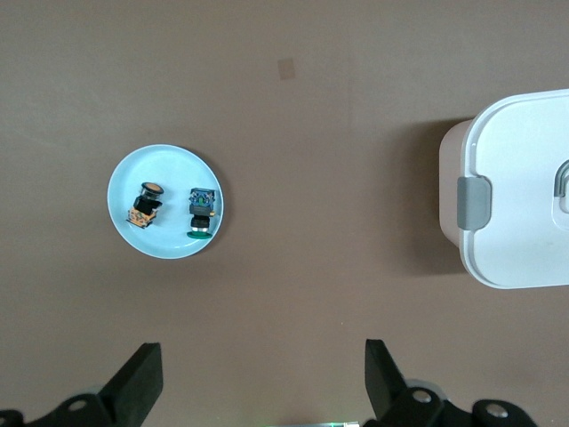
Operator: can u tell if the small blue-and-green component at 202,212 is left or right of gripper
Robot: left
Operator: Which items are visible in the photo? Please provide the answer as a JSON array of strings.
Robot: ["light blue plate", "small orange-and-black component", "small blue-and-green component", "white lidded box", "black gripper fingers"]
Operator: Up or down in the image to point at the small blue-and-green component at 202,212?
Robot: up
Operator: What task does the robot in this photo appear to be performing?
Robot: Picking or sorting small parts
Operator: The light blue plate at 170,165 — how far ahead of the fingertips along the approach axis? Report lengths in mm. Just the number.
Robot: 394
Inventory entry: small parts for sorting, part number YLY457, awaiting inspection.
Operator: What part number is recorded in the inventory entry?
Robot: The recorded part number is YLY457.
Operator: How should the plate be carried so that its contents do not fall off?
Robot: Keep it level and move slowly
